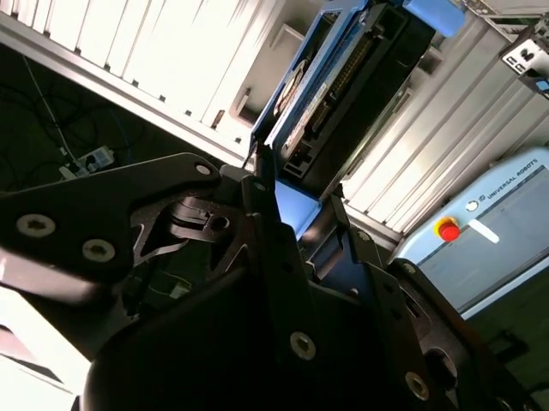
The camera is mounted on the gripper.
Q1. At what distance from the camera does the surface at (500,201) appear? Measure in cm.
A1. Close to 50.8 centimetres.

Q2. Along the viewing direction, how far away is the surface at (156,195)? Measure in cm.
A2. Maybe 8.9 centimetres.

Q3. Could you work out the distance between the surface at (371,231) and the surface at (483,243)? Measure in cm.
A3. Close to 17.7 centimetres.

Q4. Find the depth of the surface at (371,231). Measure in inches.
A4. I'd estimate 22.7 inches.

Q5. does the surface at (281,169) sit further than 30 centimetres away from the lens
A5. No

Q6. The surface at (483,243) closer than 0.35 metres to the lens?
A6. No

